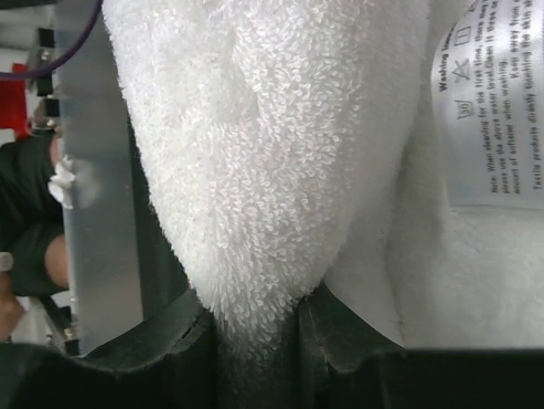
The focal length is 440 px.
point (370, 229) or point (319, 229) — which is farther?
point (370, 229)

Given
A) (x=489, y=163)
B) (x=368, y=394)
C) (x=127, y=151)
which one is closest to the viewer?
(x=368, y=394)

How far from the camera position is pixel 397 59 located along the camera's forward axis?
0.103m

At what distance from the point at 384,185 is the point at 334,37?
0.048 m

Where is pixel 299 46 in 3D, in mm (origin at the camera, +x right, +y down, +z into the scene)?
(6, -31, 87)

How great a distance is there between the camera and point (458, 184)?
117mm

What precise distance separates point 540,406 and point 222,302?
71mm

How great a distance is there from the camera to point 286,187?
0.092m

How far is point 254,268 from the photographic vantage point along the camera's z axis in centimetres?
9.3

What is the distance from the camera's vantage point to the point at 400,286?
0.135m

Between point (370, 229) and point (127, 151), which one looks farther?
point (127, 151)

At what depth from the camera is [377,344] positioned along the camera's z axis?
0.077 meters

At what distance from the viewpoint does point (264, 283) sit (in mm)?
95

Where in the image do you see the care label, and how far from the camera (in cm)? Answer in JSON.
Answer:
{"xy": [498, 85], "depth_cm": 10.1}

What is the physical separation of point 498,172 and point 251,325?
0.237ft

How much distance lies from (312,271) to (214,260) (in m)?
0.023

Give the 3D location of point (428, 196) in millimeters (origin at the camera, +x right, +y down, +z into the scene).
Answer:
(46, -2, 128)

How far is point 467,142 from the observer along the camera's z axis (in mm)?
110
